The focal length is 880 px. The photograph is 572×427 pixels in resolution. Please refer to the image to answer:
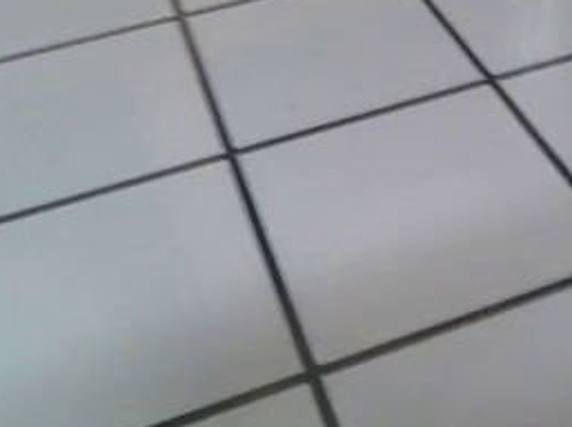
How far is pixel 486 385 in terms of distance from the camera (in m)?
0.228

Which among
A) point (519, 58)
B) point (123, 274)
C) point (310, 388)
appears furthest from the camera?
point (519, 58)

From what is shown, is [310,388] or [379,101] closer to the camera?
[310,388]

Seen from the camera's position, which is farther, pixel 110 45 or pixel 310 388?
pixel 110 45

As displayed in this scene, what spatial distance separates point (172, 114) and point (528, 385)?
0.172 meters

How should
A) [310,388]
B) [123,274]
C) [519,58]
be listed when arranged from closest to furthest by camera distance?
[310,388] < [123,274] < [519,58]

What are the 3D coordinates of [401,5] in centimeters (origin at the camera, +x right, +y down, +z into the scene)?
(4.9, -8.9, 36.9)

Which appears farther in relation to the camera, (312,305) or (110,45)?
(110,45)

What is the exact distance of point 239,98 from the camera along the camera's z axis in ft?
1.106

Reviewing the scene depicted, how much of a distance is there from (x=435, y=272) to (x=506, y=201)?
38 millimetres

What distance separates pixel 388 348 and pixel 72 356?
0.088 m

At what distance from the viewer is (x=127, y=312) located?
0.879 feet

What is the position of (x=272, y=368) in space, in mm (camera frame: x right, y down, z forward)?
(-3, 42, 245)

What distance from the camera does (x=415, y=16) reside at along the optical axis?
361 millimetres

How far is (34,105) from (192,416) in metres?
0.163

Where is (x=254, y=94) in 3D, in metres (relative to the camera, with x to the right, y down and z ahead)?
(-0.011, -0.045, 0.337)

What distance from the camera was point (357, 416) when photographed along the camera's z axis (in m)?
0.229

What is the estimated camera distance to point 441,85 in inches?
12.78

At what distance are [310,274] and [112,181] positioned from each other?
85 millimetres

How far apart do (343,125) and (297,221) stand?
1.95 inches

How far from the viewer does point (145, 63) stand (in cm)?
36.3

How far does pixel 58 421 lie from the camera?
0.802 ft

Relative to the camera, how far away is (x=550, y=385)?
22.5cm
